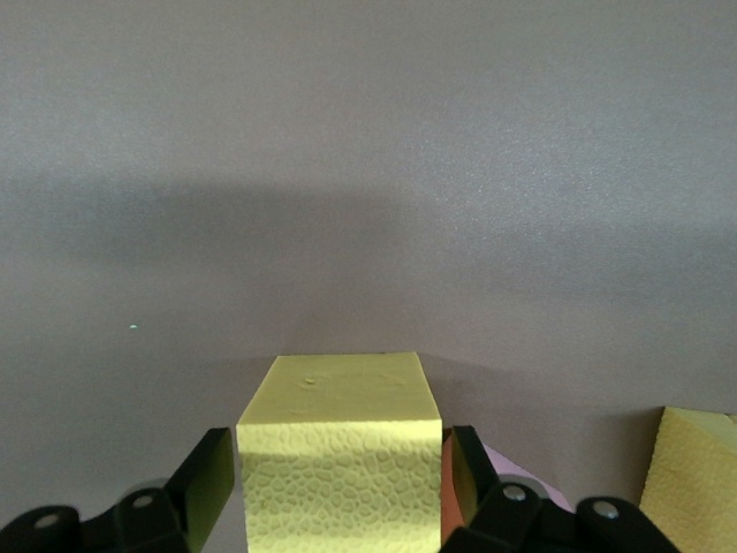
- gap between jaw tips and the held yellow block near 340,445, in cm? Round it.
- 4 cm
